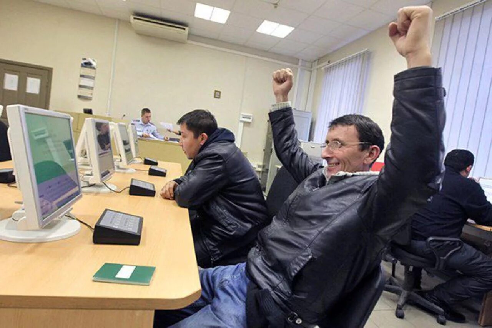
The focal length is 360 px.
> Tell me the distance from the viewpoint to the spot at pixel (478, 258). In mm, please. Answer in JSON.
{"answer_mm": 2187}
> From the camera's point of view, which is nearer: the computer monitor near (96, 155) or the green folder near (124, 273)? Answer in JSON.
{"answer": "green folder"}
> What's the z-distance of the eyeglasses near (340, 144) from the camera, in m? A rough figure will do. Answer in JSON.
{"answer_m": 1.22}
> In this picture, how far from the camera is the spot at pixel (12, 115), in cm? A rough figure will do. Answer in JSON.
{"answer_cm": 92}
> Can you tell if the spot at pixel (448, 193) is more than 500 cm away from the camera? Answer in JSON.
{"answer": false}
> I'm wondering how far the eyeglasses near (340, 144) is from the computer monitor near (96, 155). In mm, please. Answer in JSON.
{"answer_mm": 1044}
